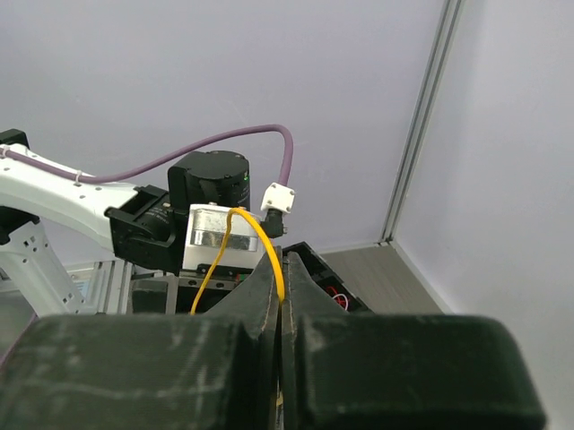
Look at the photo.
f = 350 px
Q1. Tell me if the spot at pixel (399, 32) is farther away than the spot at pixel (30, 102).
A1. Yes.

Q2. ok so the spot at pixel (2, 114) and the spot at pixel (330, 151), which one is further away from the camera in this shot
A2. That would be the spot at pixel (330, 151).

Q3. How far off is the spot at pixel (79, 193) from whoever took this picture? A rough figure will do.
A3. Estimated at 36 cm.

Q4. Is the spot at pixel (74, 30) less than 30 cm away from where the picture was taken?
A4. No.

Q5. need distance the spot at pixel (30, 102) to the spot at pixel (399, 32)
A rough figure will do.
A5. Looks like 74 cm.

Q6. How far is the spot at pixel (551, 347) from where the picture was taken? A rough figure will do.
A6. About 61 cm.

Q7. Q: distance between the spot at pixel (2, 114) and the spot at pixel (330, 151)? A rough figure will do.
A7. Around 67 cm, point to point.

